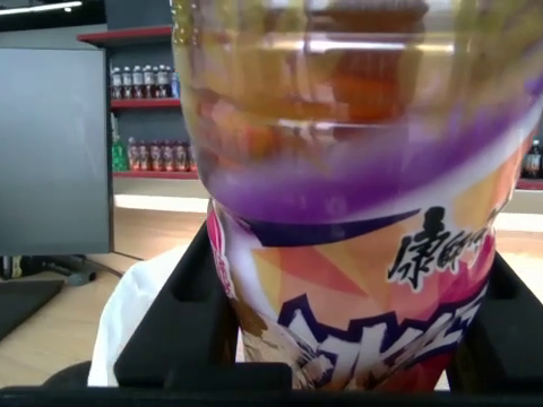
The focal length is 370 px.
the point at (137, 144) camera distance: 1892 millimetres
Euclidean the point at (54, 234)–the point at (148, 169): 1441 millimetres
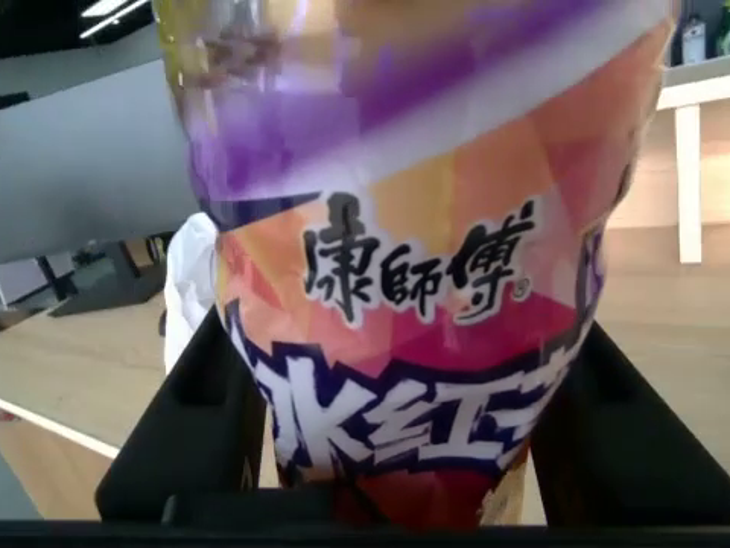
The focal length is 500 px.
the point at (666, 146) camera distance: 560 millimetres
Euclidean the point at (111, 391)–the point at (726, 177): 735 millimetres
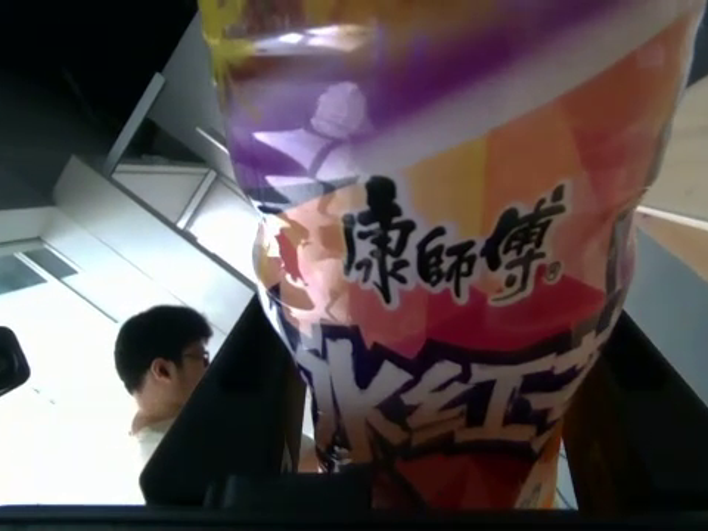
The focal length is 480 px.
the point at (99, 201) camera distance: 2724 millimetres
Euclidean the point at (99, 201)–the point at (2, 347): 2828 millimetres
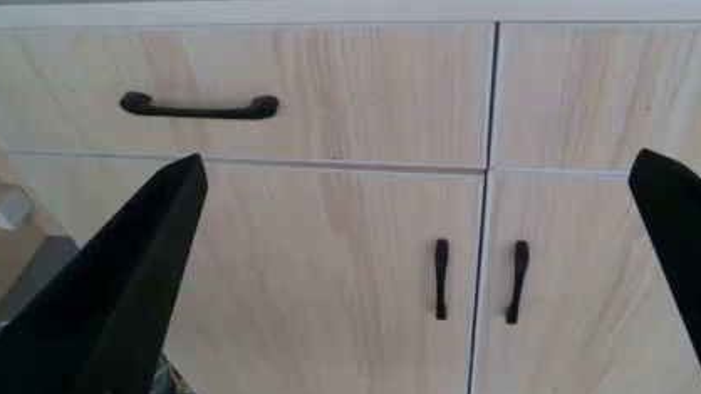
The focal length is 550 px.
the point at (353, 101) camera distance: 390 millimetres
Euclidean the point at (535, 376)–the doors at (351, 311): 271 millimetres
